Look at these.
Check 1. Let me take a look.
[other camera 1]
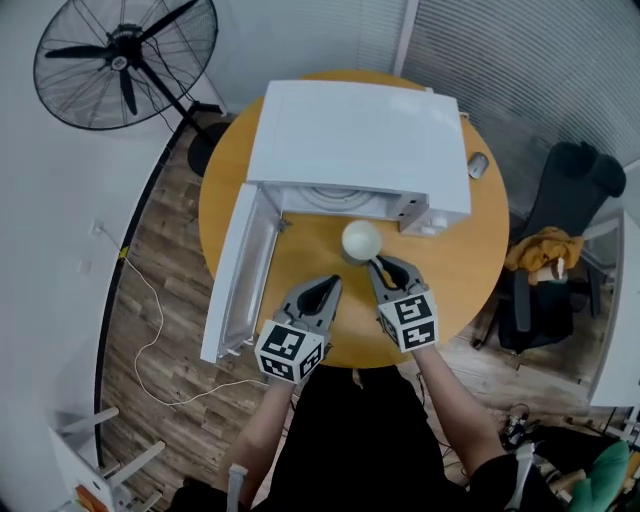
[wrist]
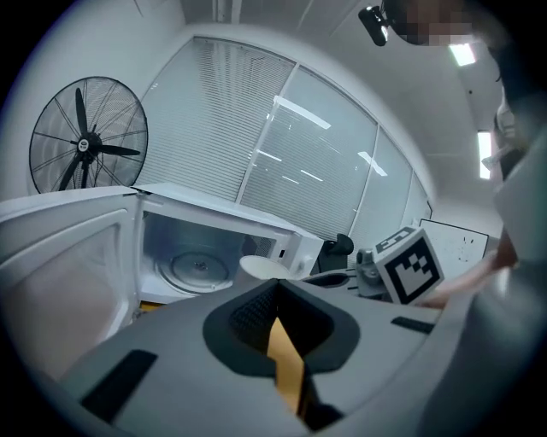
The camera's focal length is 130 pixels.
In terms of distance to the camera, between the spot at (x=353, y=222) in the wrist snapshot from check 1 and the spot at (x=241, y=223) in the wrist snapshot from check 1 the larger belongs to the spot at (x=353, y=222) in the wrist snapshot from check 1.
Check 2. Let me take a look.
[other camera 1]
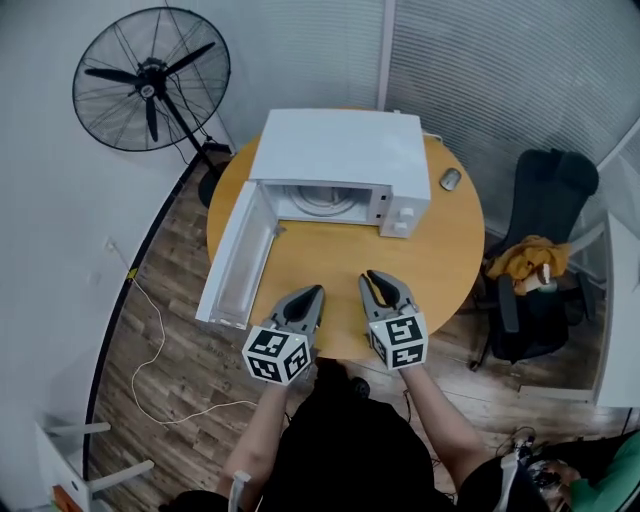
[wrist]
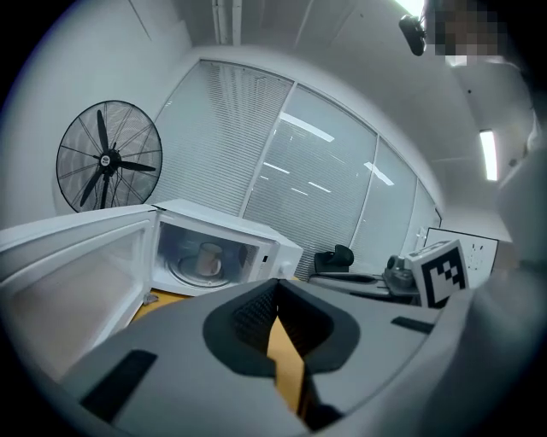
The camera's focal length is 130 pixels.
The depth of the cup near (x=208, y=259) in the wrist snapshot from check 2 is 37.2 centimeters.
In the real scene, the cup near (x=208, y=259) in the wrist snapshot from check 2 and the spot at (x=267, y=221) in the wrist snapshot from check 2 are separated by 66.7 centimeters, point to point.
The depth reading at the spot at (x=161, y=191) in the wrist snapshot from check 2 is 83.4 centimeters.
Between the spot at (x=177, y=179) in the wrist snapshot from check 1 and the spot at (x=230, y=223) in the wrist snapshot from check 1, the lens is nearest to the spot at (x=230, y=223) in the wrist snapshot from check 1.
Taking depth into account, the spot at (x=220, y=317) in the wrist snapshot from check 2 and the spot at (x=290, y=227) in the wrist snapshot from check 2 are 101.4 centimeters apart.
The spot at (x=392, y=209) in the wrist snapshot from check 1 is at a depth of 135.5 centimeters.
